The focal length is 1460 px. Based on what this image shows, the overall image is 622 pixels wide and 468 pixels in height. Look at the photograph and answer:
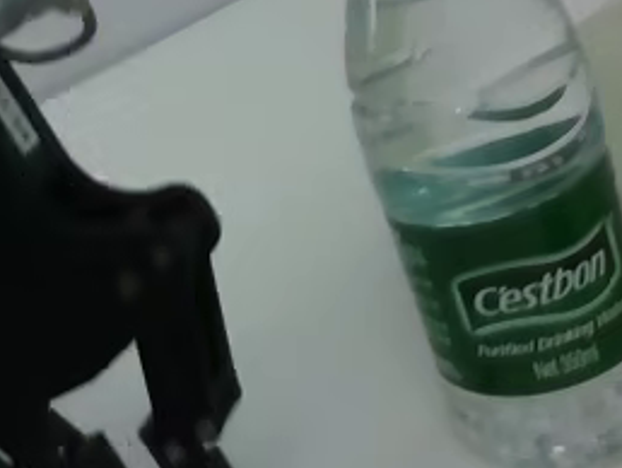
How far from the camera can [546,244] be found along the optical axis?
1.193 feet

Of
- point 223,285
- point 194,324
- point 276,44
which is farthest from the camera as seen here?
point 276,44

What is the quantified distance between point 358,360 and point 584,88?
15.1 cm

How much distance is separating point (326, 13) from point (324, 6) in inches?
0.65

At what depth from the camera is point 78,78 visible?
2.839 feet

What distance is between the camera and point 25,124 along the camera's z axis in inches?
11.92

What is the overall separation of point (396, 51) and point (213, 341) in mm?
84

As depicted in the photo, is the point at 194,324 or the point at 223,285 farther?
the point at 223,285

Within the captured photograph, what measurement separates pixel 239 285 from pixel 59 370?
250 millimetres

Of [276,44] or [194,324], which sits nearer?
[194,324]

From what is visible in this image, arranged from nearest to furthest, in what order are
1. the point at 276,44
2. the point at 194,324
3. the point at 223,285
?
the point at 194,324
the point at 223,285
the point at 276,44

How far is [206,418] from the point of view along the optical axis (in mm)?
330

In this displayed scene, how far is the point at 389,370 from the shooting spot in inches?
18.66

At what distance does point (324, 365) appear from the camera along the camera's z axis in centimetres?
48.8

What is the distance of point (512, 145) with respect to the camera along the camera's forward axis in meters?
0.355

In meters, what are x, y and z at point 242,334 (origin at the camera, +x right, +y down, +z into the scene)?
(-0.025, 0.036, 0.527)

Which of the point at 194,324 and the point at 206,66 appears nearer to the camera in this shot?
the point at 194,324

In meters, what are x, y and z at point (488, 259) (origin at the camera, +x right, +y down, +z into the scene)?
(0.043, 0.006, 0.366)

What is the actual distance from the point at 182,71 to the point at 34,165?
1.721ft

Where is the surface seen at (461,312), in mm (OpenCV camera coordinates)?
(38, 20, 378)

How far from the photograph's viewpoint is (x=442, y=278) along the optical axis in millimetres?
375

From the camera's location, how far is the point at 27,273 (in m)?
0.303

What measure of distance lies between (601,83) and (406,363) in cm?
12.5
